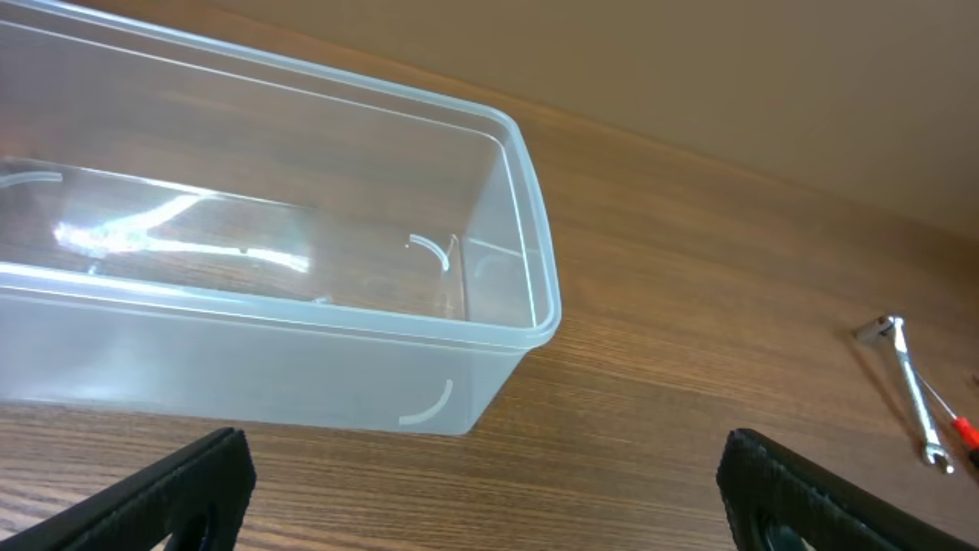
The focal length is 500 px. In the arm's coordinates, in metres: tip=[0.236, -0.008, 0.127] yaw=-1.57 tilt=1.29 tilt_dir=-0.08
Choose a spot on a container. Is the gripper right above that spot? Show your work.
Container: at (277, 257)
Spot straight below the gripper: below the picture
Error right in the picture ≈ -0.096 m
Error up in the picture ≈ 0.184 m
Picture right, in the arm's axes = (cos(yaw), sin(yaw)) = (cos(-1.57), sin(-1.57)) = (0.001, -1.000)
Picture up, in the arm's axes = (-sin(yaw), cos(yaw)) = (1.000, 0.001)
Move = error right · picture right + error up · picture up = -0.096 · (0.001, -1.000) + 0.184 · (1.000, 0.001) = (0.184, 0.096) m
Target = tip + move = (0.236, -0.008) + (0.184, 0.096) = (0.420, 0.088) m
Distance to move = √(0.184² + 0.096²) = 0.208 m
Lined up (within 0.02 m)? 0.208 ≥ 0.02, so no
